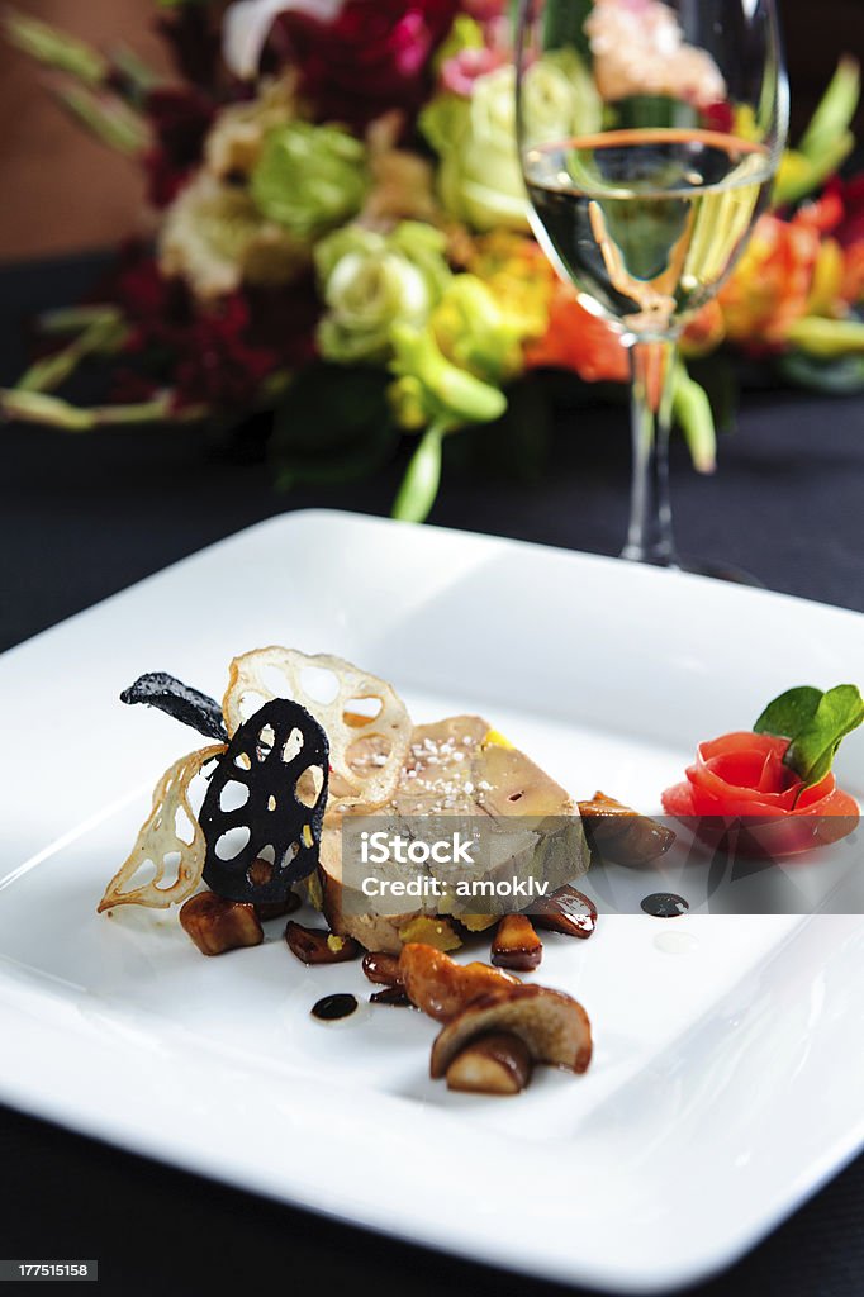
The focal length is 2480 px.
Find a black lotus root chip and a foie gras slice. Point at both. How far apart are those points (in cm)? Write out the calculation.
Black lotus root chip: at (266, 804), depth ≈ 64.9 cm
Foie gras slice: at (452, 792), depth ≈ 66.3 cm
Difference in the image plane ≈ 4.9 cm
Depth difference = 66.3 − 64.9 = 1.4 cm
Total distance = √(difference in the image plane² + depth difference²) = √(4.9² + 1.4²) = 5.1 cm
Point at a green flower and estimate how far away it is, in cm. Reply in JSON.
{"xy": [494, 137], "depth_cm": 97.4}
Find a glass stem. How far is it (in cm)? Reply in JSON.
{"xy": [653, 452], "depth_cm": 91.4}
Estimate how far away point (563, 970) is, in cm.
62.5
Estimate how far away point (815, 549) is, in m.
0.930
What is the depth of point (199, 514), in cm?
99.8
